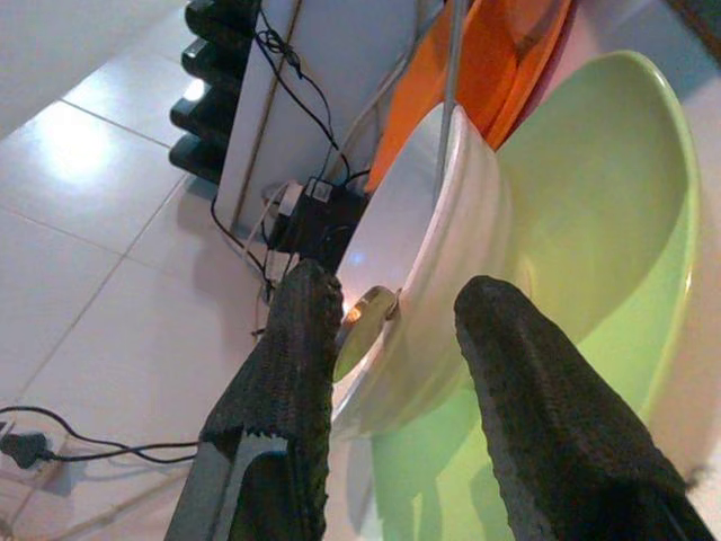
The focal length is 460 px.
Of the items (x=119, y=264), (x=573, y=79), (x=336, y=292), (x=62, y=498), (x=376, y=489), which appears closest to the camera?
(x=336, y=292)

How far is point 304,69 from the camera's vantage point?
1.792ft

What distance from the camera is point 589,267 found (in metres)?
0.150

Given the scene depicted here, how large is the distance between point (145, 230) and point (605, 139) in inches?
30.20

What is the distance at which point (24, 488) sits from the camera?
0.523 metres

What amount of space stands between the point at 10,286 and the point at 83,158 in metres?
0.281

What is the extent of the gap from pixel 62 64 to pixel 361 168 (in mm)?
744

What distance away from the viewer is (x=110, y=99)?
914mm

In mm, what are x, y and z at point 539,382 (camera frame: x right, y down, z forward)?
(26, 16, 67)

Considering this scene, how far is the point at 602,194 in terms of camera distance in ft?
0.516

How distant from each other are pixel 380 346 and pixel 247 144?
0.592 meters

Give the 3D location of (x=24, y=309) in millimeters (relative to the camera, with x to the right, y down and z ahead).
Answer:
(-489, 51, 648)

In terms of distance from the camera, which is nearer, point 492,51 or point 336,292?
point 336,292

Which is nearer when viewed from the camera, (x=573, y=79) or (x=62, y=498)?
(x=573, y=79)

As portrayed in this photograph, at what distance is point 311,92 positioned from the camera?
56.7 centimetres

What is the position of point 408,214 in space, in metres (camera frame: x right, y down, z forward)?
(0.023, -0.030, 0.233)

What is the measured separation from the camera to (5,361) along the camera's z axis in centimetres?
60.0

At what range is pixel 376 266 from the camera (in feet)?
0.820

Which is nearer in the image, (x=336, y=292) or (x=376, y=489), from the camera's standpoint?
(x=336, y=292)

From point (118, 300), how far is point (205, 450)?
727 millimetres

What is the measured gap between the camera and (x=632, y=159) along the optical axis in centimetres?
14.6

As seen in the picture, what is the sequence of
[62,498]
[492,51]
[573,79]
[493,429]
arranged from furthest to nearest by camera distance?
1. [62,498]
2. [492,51]
3. [573,79]
4. [493,429]

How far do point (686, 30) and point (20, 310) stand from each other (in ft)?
2.597
